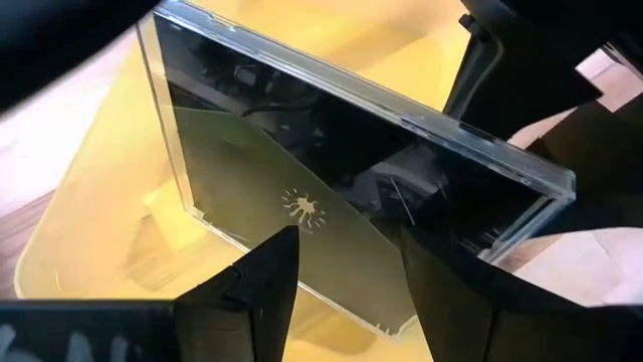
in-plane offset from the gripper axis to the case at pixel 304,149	0.016 meters left, then 0.029 meters up
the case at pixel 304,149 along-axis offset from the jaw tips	0.009 meters
